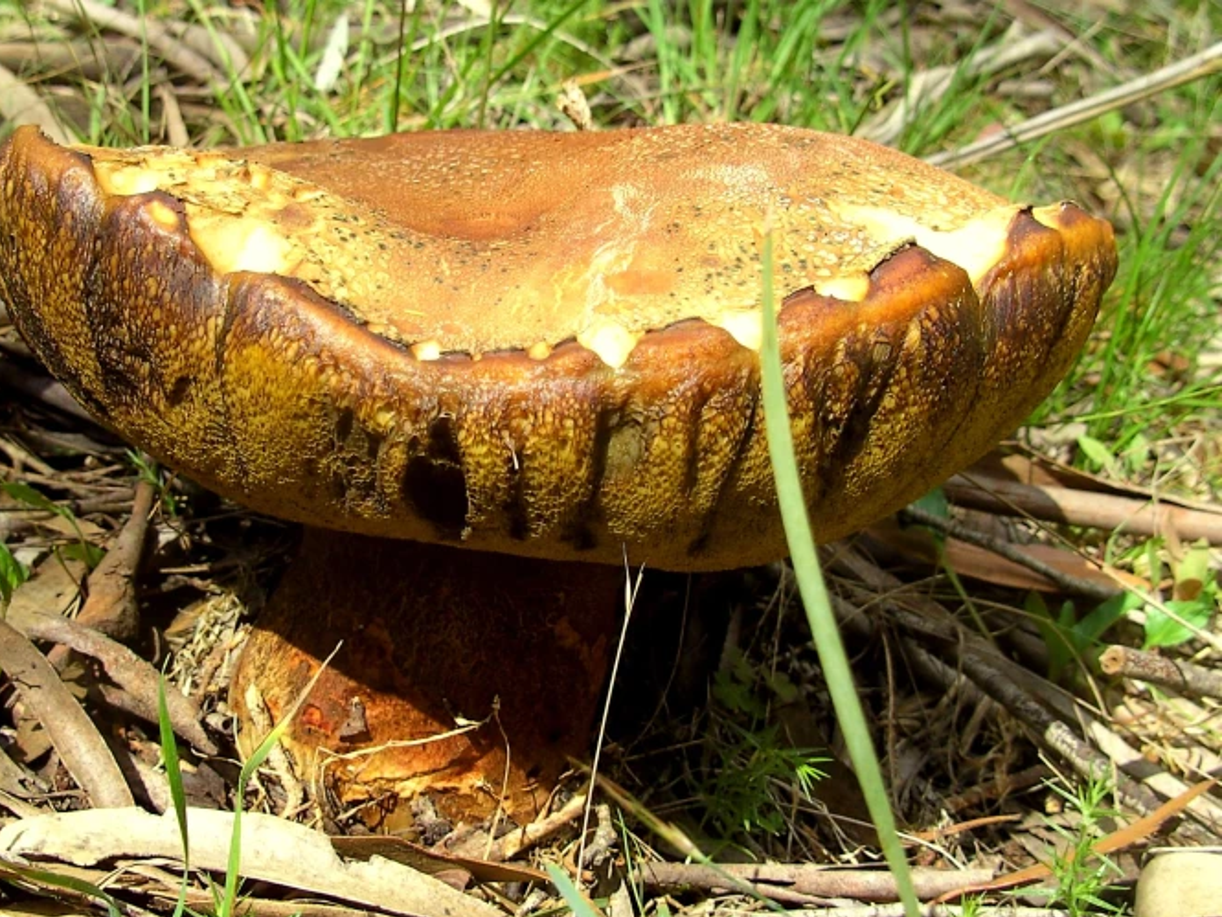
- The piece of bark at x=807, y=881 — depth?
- 30.5 cm
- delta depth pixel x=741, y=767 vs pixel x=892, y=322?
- 8.6 cm
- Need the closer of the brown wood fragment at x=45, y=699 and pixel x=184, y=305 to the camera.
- pixel x=184, y=305
